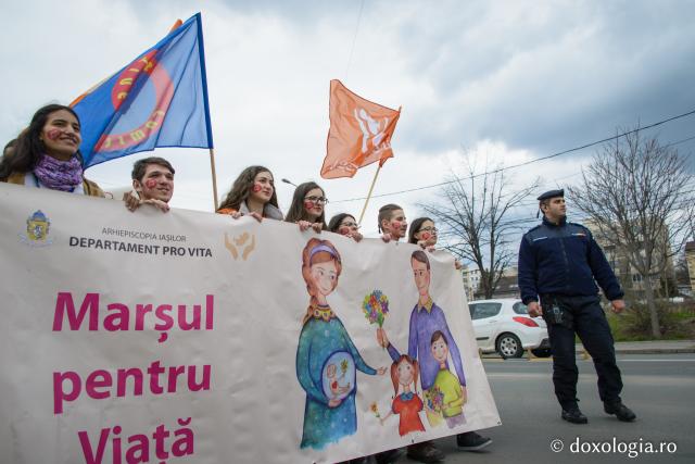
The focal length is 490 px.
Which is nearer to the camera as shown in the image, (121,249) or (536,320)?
(121,249)

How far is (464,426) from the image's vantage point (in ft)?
11.6

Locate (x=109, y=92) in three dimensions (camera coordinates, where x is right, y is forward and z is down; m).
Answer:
(-2.05, 4.17, -1.19)

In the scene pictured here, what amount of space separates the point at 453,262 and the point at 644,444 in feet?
6.03

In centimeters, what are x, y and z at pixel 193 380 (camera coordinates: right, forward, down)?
(-77, 242, 74)

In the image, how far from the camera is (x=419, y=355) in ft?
11.6

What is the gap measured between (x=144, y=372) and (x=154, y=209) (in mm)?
836

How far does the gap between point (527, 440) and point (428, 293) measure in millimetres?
1307

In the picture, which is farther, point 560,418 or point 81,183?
point 560,418

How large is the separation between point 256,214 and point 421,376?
1679 millimetres

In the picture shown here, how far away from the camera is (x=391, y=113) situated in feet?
18.9

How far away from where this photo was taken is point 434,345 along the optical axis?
3.68 m

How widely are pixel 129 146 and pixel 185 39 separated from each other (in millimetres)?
1222

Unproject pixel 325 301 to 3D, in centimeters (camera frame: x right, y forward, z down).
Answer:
(-14, 308, 44)

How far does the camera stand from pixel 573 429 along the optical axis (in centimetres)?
383

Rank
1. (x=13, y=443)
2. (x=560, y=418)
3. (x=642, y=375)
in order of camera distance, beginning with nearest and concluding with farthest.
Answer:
(x=13, y=443) < (x=560, y=418) < (x=642, y=375)

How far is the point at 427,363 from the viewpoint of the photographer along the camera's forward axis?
3.57 metres

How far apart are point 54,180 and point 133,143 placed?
1.59 meters

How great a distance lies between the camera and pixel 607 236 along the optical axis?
15500mm

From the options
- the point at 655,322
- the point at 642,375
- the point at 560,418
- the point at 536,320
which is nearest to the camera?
the point at 560,418

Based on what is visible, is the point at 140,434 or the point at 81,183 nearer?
the point at 140,434

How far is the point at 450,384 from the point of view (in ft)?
11.9

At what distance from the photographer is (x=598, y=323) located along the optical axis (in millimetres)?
4117
